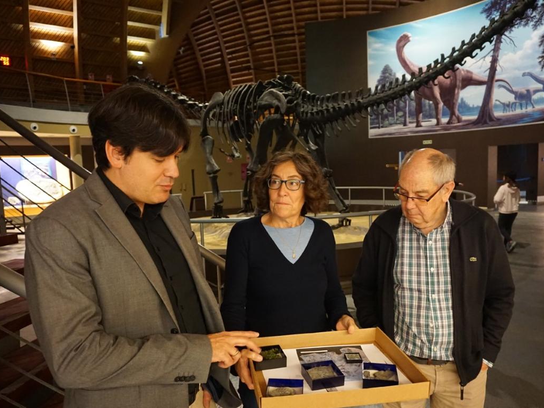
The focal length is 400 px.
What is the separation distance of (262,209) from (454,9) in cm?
1360

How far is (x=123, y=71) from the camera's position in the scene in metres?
17.3

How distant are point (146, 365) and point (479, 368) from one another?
1391mm

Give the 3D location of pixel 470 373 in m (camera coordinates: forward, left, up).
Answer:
(1.68, -0.84, -0.72)

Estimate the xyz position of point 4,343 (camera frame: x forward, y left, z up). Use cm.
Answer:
(263, 173, -90)

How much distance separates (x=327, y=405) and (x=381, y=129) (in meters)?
14.5

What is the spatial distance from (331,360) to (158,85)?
8.08 m

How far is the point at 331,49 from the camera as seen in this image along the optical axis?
575 inches

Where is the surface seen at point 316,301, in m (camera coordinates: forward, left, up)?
(1.78, -0.20, -0.44)

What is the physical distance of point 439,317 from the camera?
173 centimetres

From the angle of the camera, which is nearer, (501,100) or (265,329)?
(265,329)

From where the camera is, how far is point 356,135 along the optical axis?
15.0 metres

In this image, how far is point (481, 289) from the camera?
1706 millimetres

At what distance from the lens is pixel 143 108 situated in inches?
43.7

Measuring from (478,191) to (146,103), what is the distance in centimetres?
1375

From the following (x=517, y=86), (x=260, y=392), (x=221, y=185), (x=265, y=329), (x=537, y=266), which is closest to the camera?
(x=260, y=392)

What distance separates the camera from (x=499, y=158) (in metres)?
15.7

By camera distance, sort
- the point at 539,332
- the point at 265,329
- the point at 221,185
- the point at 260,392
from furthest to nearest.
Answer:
the point at 221,185 > the point at 539,332 > the point at 265,329 > the point at 260,392

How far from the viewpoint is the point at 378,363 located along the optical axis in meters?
1.20

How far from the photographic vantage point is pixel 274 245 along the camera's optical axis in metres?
1.76

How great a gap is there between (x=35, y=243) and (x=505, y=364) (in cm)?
360

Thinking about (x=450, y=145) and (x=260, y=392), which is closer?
(x=260, y=392)

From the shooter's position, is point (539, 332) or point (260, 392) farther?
point (539, 332)
